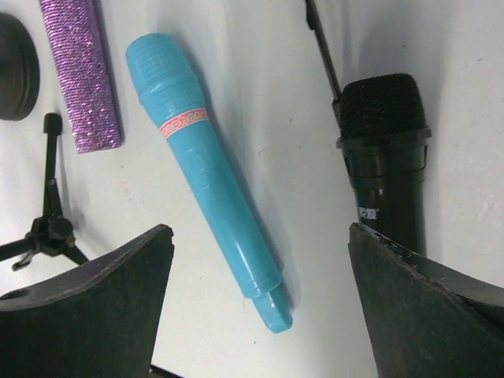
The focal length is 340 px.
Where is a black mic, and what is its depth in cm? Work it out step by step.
Location: (386, 157)
Edges: (340, 132), (423, 113)
Apparent size = √((423 - 340)² + (132 - 113)²) = 85 px
Real size ≈ 4.3 cm
Distance = focal length × real size / apparent size = 340 × 4.3 / 85 = 17.2 cm
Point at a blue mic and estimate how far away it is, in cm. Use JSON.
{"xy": [208, 165], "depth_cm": 23.9}
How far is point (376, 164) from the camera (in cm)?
17.7
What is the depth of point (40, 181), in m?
0.379
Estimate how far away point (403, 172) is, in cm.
17.6
